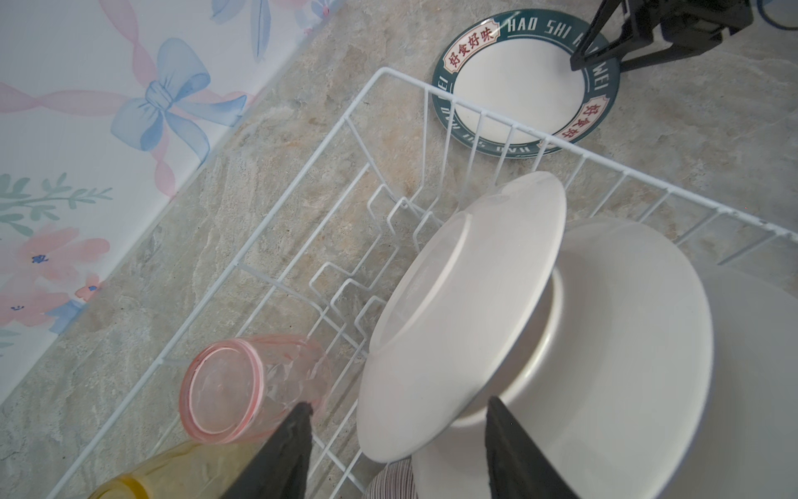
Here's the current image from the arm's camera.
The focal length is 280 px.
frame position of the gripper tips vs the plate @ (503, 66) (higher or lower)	lower
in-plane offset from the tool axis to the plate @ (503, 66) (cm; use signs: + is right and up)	[14, 13]
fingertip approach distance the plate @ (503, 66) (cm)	34
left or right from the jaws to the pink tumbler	left
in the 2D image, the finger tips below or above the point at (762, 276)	below
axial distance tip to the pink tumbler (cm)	8
